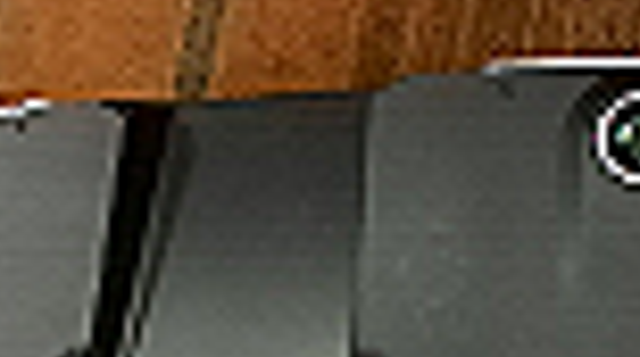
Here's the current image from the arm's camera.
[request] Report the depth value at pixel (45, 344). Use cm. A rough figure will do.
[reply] By my estimate, pixel (45, 344) is 54 cm from the camera.
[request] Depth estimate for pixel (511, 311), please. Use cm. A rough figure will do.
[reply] The depth at pixel (511, 311) is 42 cm.
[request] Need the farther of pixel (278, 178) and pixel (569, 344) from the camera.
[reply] Of pixel (278, 178) and pixel (569, 344), the more remote from the camera is pixel (278, 178).
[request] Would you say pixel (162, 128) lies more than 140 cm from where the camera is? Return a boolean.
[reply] False
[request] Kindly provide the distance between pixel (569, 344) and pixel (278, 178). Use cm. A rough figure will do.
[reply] Going straight from pixel (569, 344) to pixel (278, 178) covers 24 cm.
